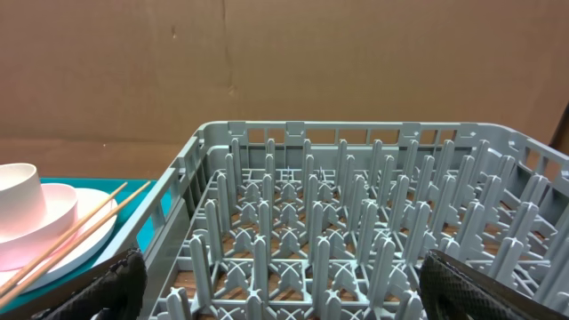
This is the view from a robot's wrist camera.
Q: Where is the small white cup left-right relative to the gripper fingers, and how far? A rough figure will do.
A: 273 millimeters left, more or less.
Q: Where is the pink bowl at (x=22, y=248) left-right relative to the gripper fingers, and how far? A rough figure will do.
A: 263 millimeters left, more or less.
Q: Where is the round pale pink plate at (x=90, y=196) left-right relative to the gripper fingers, and how far? A rough figure will do.
A: 273 millimeters left, more or less.
